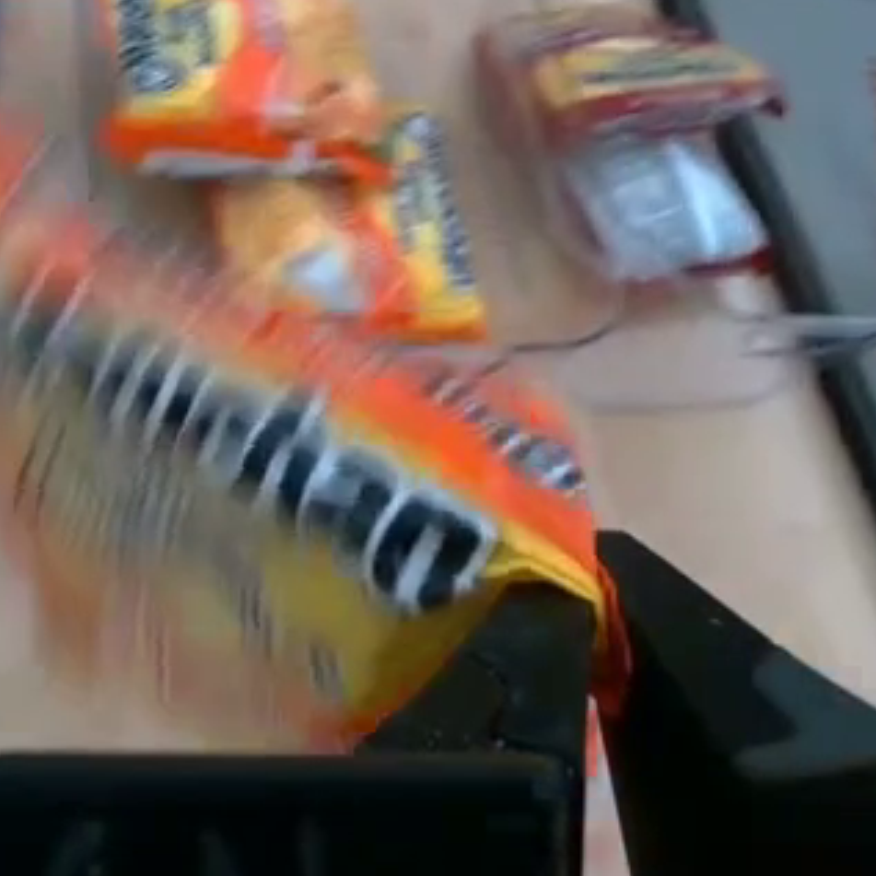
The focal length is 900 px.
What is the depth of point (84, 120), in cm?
36.9
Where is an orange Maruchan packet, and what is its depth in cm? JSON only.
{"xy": [250, 95], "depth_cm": 32.5}
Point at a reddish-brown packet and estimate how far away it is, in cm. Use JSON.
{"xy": [606, 75], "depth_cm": 42.3}
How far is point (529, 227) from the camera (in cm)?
45.1
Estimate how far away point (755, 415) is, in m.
0.461
